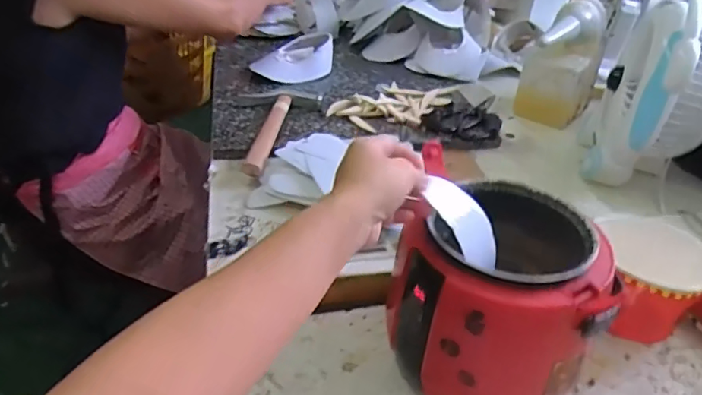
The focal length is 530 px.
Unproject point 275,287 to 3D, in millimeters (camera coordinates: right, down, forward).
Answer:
(-41, 49, 290)

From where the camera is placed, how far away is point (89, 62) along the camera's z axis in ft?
2.928

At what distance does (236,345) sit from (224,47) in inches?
37.45

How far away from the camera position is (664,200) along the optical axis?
2.553ft

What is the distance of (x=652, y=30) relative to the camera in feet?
2.399

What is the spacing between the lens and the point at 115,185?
95.9 cm

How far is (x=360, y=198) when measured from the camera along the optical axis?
34.3 cm

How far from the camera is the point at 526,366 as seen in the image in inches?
16.50

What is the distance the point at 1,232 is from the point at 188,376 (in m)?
1.909

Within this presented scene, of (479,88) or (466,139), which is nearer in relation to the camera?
(466,139)

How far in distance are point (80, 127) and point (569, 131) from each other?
858mm

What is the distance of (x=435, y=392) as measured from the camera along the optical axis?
457mm

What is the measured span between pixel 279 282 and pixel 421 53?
0.928m

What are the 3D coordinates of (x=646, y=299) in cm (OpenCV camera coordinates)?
(29.2, 10.1, 52.3)

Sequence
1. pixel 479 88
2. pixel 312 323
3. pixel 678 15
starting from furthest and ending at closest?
pixel 479 88 → pixel 678 15 → pixel 312 323

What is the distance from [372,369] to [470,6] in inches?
38.10

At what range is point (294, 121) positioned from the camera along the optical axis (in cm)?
86.6

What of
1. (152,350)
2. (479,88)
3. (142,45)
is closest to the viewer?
(152,350)

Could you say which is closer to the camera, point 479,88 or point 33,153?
point 33,153

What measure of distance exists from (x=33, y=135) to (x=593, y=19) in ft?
3.246

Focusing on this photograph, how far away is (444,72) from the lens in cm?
108.1

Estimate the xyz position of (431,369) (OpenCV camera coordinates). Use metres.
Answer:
(0.069, 0.146, 0.450)

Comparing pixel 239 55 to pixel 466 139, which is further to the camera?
pixel 239 55
